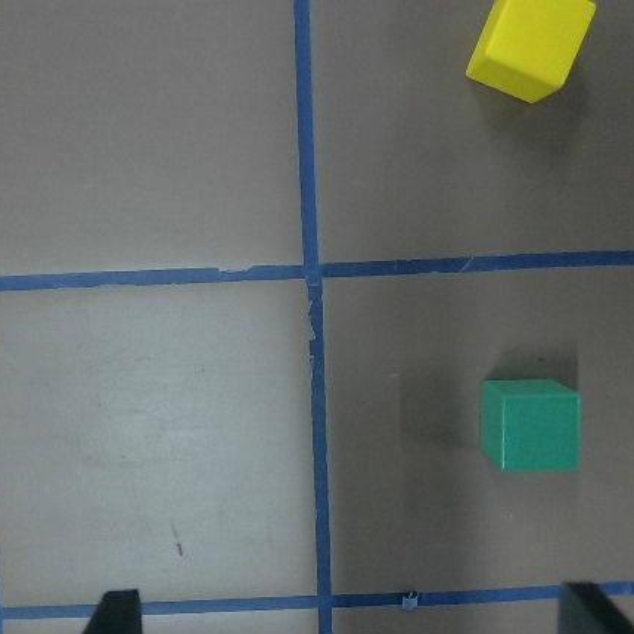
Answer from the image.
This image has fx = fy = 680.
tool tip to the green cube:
29.7cm.
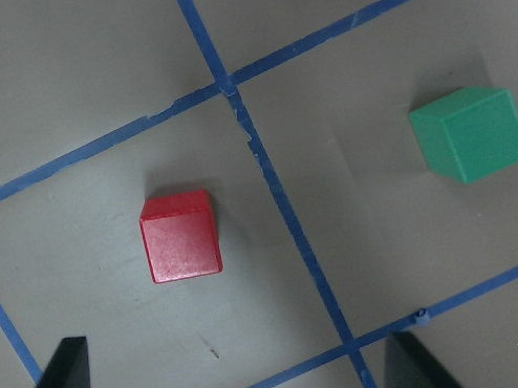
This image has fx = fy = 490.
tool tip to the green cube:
24.3cm.
